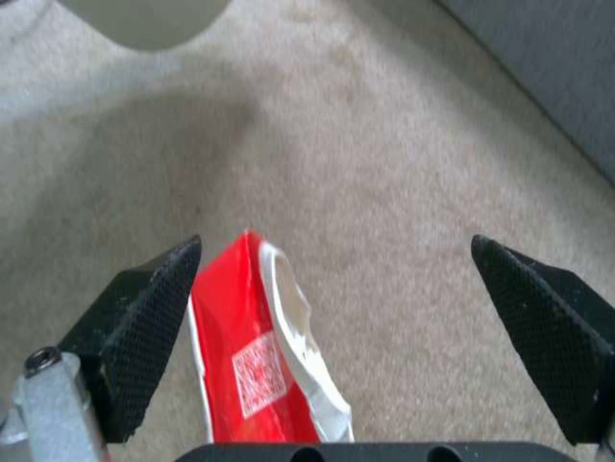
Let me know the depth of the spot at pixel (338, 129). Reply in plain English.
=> Measured from the camera, the spot at pixel (338, 129) is 36.4 centimeters away.
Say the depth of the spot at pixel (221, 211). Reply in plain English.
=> The estimated depth of the spot at pixel (221, 211) from the camera is 29.1 centimeters.
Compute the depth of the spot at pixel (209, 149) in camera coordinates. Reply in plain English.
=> Measured from the camera, the spot at pixel (209, 149) is 33.3 centimeters away.
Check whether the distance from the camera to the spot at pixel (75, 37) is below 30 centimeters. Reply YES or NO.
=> NO
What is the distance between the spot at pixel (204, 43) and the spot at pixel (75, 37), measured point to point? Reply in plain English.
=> The spot at pixel (75, 37) lies at a distance from the spot at pixel (204, 43) of about 17.3 centimeters.
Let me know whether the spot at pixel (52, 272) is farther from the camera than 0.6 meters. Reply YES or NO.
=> NO
